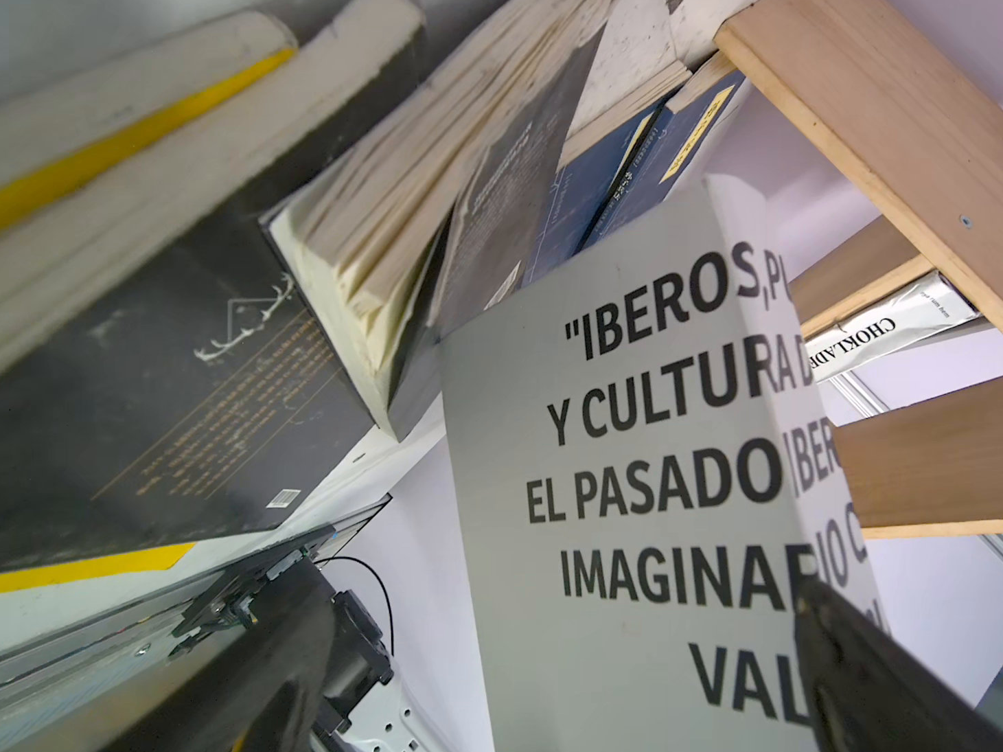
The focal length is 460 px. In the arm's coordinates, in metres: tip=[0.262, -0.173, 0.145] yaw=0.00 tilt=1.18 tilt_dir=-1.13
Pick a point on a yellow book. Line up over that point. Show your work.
Yellow book: pixel (114, 135)
Spot straight below the gripper: (244, 264)
Error right in the picture ≈ 0.005 m (measured in the arm's xy plane; from this camera angle, the point appears left of the landing spot)
Error up in the picture ≈ 0.022 m
Picture right, in the arm's axes = (cos(yaw), sin(yaw)) = (cos(0.00), sin(0.00)) = (1.000, 0.000)
Picture up, in the arm's axes = (-sin(yaw), cos(yaw)) = (0.000, 1.000)
Move = error right × picture right + error up × picture up = 0.005 × (1.000, 0.000) + 0.022 × (0.000, 1.000) = (0.005, 0.022) m
Goal = tip + move = (0.262, -0.173) + (0.005, 0.022) = (0.267, -0.151) m
Distance to move = √(0.005² + 0.022²) = 0.023 m
Lined up already (within 0.02 m)? 0.023 ≥ 0.02, so no
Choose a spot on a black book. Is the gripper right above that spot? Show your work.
Black book: pixel (156, 395)
Spot straight below the gripper: (244, 264)
Error right in the picture ≈ -0.035 m
Error up in the picture ≈ -0.008 m
Picture right, in the arm's axes = (cos(yaw), sin(yaw)) = (cos(0.00), sin(0.00)) = (1.000, 0.000)
Picture up, in the arm's axes = (-sin(yaw), cos(yaw)) = (0.000, 1.000)
Move = error right × picture right + error up × picture up = -0.035 × (1.000, 0.000) + (-0.008) × (0.000, 1.000) = (-0.035, -0.008) m
Goal = tip + move = (0.262, -0.173) + (-0.035, -0.008) = (0.227, -0.181) m
Distance to move = √((-0.035)² + (-0.008)²) = 0.036 m
Lined up (within 0.02 m)? 0.036 ≥ 0.02, so no
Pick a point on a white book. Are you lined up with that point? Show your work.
White book: pixel (620, 481)
Spot straight below the gripper: (244, 264)
Error right in the picture ≈ 0.025 m
Error up in the picture ≈ -0.045 m
Picture right, in the arm's axes = (cos(yaw), sin(yaw)) = (cos(0.00), sin(0.00)) = (1.000, 0.000)
Picture up, in the arm's axes = (-sin(yaw), cos(yaw)) = (0.000, 1.000)
Move = error right × picture right + error up × picture up = 0.025 × (1.000, 0.000) + (-0.045) × (0.000, 1.000) = (0.025, -0.045) m
Goal = tip + move = (0.262, -0.173) + (0.025, -0.045) = (0.287, -0.218) m
Distance to move = √(0.025² + (-0.045)²) = 0.051 m
Lined up (within 0.02 m)? 0.051 ≥ 0.02, so no
